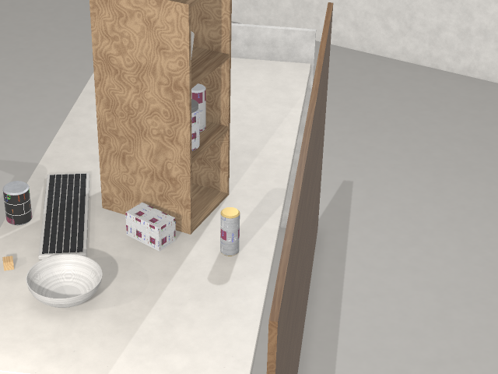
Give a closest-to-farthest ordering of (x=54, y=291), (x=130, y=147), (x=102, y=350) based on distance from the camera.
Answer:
(x=102, y=350) → (x=54, y=291) → (x=130, y=147)

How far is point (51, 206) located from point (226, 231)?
0.565m

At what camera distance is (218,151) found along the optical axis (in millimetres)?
3112

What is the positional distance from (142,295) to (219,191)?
54.2 centimetres

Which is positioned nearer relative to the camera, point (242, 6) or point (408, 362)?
point (408, 362)

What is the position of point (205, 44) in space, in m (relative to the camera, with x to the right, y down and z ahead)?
(-0.124, -0.403, 2.950)

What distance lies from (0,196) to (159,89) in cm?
197.5

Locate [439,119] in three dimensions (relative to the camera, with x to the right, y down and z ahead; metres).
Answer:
(0.956, -0.338, 5.255)

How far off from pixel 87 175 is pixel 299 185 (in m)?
0.783

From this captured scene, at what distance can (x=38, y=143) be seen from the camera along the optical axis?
16.270 feet

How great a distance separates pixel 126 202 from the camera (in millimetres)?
3053

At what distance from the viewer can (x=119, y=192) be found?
3.046m

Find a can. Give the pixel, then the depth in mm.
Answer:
[17,202], 2975 mm

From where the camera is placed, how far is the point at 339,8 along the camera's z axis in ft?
19.266

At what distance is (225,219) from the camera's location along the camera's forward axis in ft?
9.341

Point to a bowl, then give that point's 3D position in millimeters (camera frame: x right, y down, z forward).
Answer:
[64, 280], at (-493, 248, 2790)

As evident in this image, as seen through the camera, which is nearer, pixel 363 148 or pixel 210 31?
pixel 210 31

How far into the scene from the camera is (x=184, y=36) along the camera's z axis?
8.794 ft

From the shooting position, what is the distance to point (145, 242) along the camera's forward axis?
294.9cm
